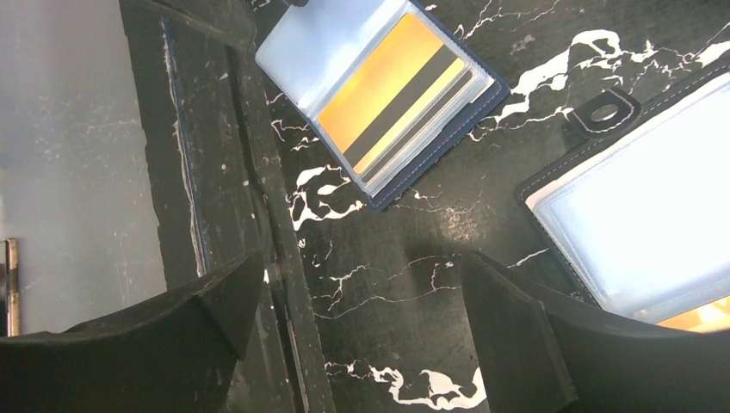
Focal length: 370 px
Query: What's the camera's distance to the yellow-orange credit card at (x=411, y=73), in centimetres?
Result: about 21.2 cm
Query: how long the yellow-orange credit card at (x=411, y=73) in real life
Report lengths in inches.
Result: about 3.4 in
